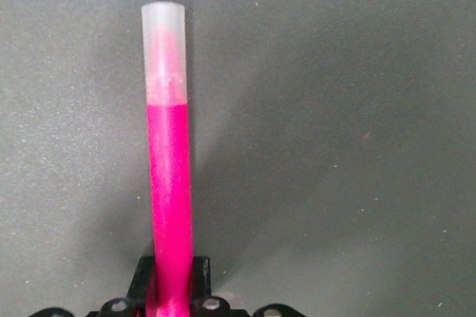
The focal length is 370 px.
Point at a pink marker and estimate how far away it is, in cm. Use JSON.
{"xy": [162, 16], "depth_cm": 12.7}
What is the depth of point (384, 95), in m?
0.153
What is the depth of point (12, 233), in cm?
15.2
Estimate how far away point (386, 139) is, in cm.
15.7
